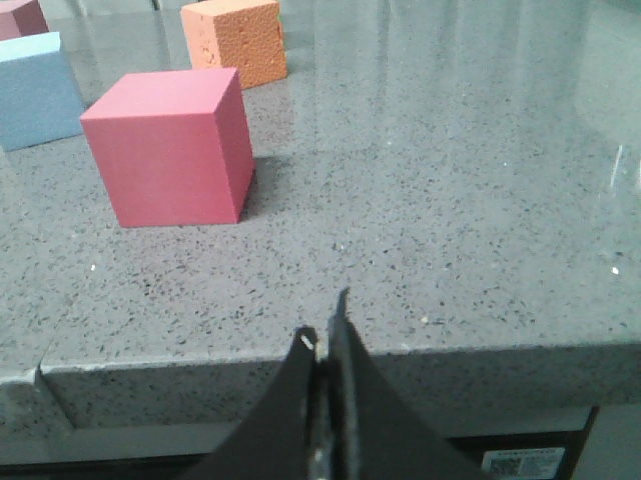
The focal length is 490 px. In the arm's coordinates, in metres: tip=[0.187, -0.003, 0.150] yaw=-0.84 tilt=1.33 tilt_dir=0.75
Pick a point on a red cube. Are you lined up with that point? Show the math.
Red cube: pixel (171, 147)
Spot straight below the gripper: (348, 472)
Gap right in the image ≈ -0.070 m
Gap up in the image ≈ 0.130 m
Image right, in the arm's axes = (cos(yaw), sin(yaw)) = (cos(-0.84), sin(-0.84)) = (0.667, -0.745)
Image up, in the arm's axes = (-sin(yaw), cos(yaw)) = (0.745, 0.667)
Move = gap right × image right + gap up × image up = -0.070 × (0.667, -0.745) + 0.130 × (0.745, 0.667) = (0.050, 0.139) m
Target = tip + move = (0.187, -0.003) + (0.050, 0.139) = (0.237, 0.136) m
Length of the move = √(0.050² + 0.139²) = 0.148 m
Lined up (within 0.02 m)? 0.148 ≥ 0.02, so no
